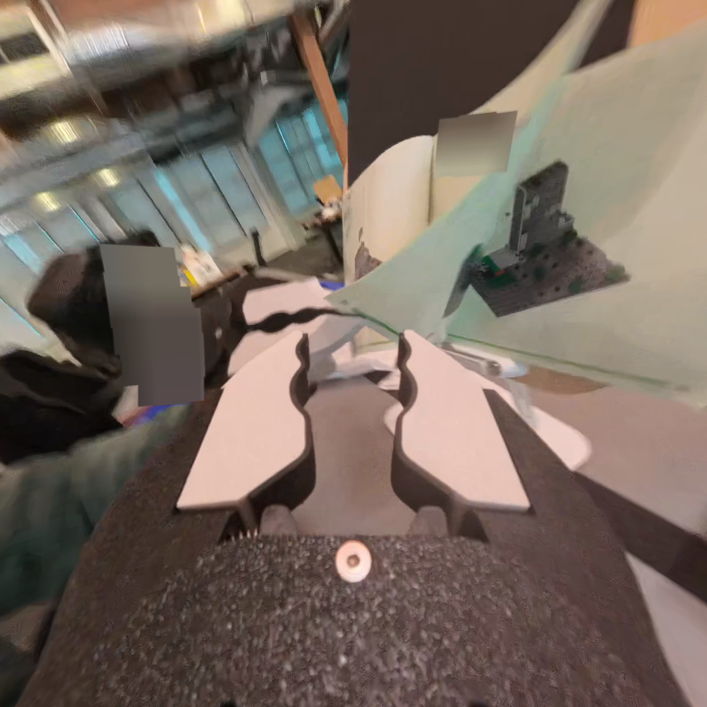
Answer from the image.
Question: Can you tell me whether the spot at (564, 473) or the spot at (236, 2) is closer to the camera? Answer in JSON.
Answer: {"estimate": "spot at (564, 473)"}

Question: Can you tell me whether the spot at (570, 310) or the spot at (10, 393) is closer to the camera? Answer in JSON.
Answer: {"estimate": "spot at (570, 310)"}

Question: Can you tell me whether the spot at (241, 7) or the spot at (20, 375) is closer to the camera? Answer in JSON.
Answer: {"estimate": "spot at (20, 375)"}

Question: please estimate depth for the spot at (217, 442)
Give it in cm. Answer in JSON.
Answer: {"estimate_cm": 7.5}

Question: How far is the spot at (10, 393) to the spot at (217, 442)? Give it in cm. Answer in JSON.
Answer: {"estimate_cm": 155.1}

